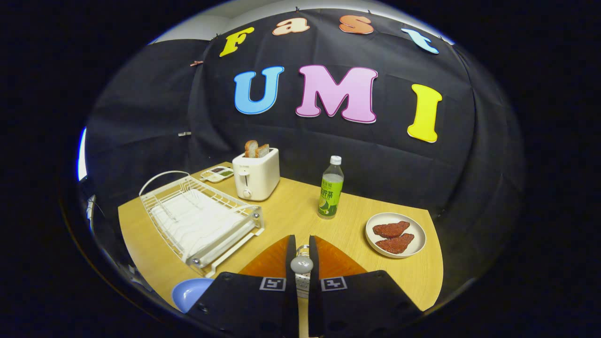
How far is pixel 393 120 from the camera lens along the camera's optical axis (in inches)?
20.04

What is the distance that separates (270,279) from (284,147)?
2.229 ft

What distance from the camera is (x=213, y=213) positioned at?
15.73 inches

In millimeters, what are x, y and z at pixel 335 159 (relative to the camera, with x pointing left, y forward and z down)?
(-78, 381, -46)

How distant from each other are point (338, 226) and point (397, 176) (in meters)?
0.390

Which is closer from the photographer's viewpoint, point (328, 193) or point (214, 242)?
point (214, 242)

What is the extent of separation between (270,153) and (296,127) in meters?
0.204

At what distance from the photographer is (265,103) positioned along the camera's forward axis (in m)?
0.643

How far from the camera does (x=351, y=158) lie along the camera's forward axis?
0.624m

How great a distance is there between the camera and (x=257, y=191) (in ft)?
1.579

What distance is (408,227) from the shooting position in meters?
0.369

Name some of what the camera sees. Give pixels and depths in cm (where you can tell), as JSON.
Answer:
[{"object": "green bottle", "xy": [330, 190], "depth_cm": 40.2}, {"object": "blue rounded container", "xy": [189, 292]}, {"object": "metal spoon", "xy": [301, 265], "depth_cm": 8.3}, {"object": "small condiment tray", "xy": [216, 173], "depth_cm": 64.9}, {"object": "orange-brown plate", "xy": [336, 261], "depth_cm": 9.1}, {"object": "white wire dish rack", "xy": [202, 220]}]

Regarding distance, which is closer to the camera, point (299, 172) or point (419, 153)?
point (419, 153)

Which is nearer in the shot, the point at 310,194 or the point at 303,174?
the point at 310,194

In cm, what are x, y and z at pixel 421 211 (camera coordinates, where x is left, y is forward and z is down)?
(-46.3, 46.4, 16.7)

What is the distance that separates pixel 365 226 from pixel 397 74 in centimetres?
68.8

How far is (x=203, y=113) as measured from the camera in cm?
77.9

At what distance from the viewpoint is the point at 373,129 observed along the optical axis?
1.804ft
